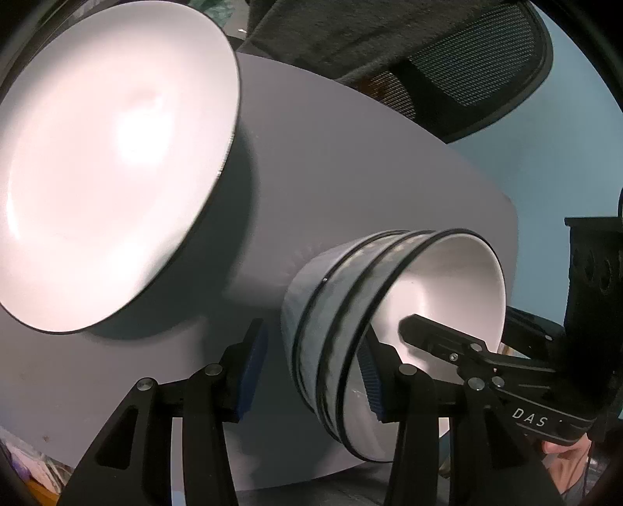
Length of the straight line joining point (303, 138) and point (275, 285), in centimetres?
About 11 cm
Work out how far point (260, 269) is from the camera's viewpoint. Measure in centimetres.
About 16 cm
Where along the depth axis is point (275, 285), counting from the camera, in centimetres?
About 17 cm
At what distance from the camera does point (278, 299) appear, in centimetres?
About 17 cm
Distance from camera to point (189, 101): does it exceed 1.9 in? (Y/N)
Y
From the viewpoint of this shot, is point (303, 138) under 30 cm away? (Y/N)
Y
